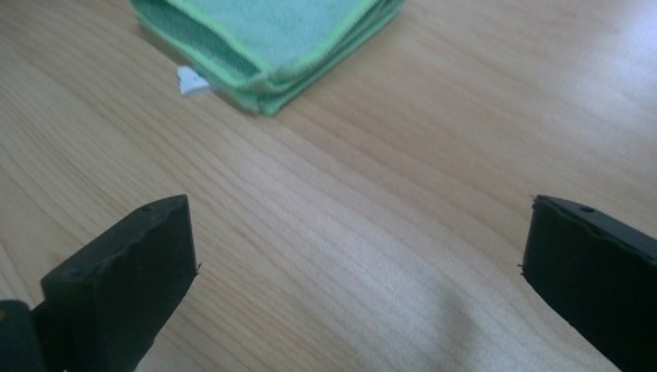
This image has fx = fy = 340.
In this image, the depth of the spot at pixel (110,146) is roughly 0.17 meters.
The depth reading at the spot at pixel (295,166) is 0.16 meters.
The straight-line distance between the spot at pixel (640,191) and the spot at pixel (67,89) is 0.29 meters.
